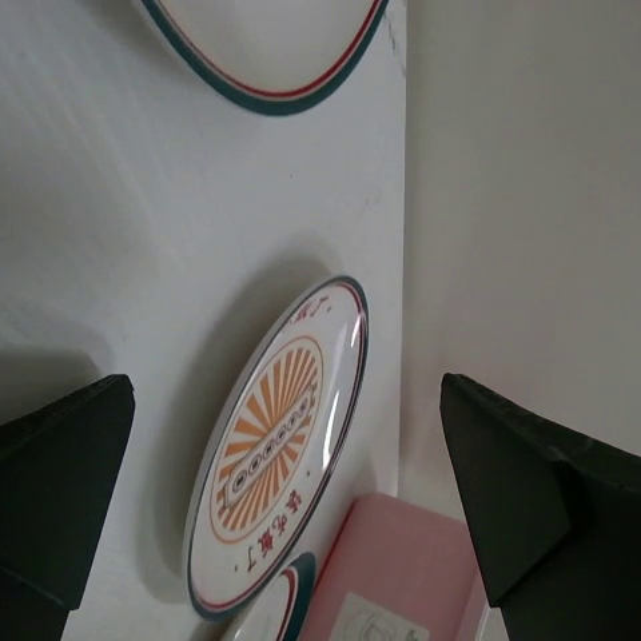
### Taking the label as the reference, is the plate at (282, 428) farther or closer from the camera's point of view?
closer

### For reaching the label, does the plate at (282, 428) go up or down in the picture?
down

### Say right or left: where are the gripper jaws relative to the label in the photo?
left

